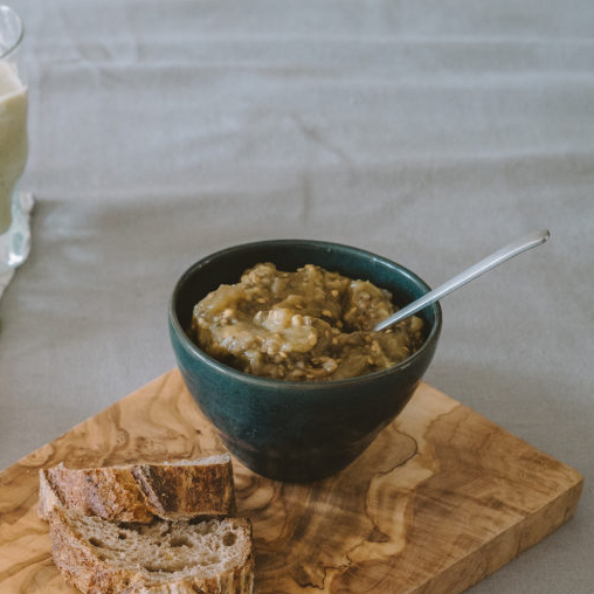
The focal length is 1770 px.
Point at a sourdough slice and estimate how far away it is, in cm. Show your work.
Position in the image: (158, 572)
Opposite edges: (54, 553), (250, 587)
Span in pixels = √((250 − 54)² + (587 − 553)²) = 199 px
Real span ≈ 6.3 cm
Depth = focal length × real span ÷ span in pixels = 1770 × 6.3 ÷ 199 = 56.0 cm
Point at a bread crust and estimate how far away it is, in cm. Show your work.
Position in the image: (143, 491)
Opposite edges: (40, 494), (234, 489)
Span in pixels = √((234 − 40)² + (494 − 489)²) = 194 px
Real span ≈ 6.4 cm
Depth = focal length × real span ÷ span in pixels = 1770 × 6.4 ÷ 194 = 58.4 cm
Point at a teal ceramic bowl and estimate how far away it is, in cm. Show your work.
Position in the image: (296, 407)
Opposite edges: (174, 292), (385, 423)
Span in pixels = √((385 − 174)² + (423 − 292)²) = 248 px
Real span ≈ 8.2 cm
Depth = focal length × real span ÷ span in pixels = 1770 × 8.2 ÷ 248 = 58.5 cm
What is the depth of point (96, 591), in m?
0.56
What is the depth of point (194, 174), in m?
0.81
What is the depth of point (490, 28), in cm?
90.6
